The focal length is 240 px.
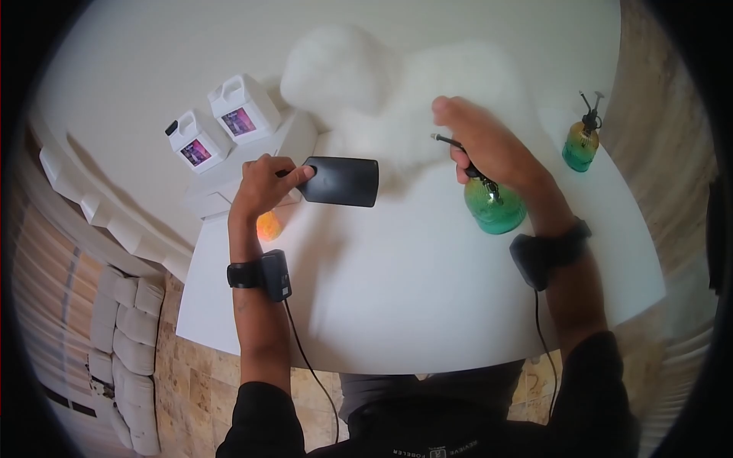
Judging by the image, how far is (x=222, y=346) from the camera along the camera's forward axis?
0.441 meters

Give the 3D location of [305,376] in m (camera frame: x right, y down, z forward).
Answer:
(-0.315, 0.713, 1.003)

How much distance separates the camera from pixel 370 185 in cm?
34.4

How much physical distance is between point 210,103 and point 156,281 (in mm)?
2371

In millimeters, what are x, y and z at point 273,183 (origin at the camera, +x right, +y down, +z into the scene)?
(-132, -73, 303)

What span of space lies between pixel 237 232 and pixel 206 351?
1574 millimetres

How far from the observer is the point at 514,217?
0.249 m

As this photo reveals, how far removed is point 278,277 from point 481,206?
10.93 inches

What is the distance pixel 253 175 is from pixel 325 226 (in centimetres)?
19.1

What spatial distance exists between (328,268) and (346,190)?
14.4cm

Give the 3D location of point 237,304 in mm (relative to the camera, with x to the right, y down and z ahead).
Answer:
(-186, 99, 288)

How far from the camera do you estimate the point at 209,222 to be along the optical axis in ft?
1.940

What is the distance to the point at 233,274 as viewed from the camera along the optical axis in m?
0.289

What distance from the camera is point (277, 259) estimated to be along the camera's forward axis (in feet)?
0.970

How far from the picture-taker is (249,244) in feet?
0.961

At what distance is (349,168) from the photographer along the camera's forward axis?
13.32 inches

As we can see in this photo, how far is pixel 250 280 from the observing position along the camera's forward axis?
29.2cm
